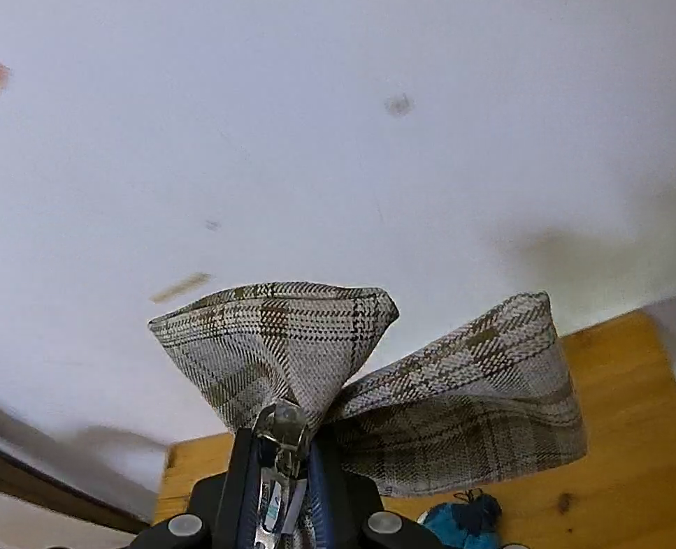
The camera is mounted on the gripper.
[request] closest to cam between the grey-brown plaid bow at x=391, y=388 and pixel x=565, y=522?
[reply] the grey-brown plaid bow at x=391, y=388
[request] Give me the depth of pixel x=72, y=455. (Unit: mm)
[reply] 611 millimetres
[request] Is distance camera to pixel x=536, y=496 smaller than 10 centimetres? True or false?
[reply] false
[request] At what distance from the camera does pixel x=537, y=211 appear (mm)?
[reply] 302 millimetres
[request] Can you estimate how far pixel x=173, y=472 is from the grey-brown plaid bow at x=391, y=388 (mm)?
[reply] 550 millimetres
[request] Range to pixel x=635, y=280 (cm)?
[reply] 34.2 centimetres
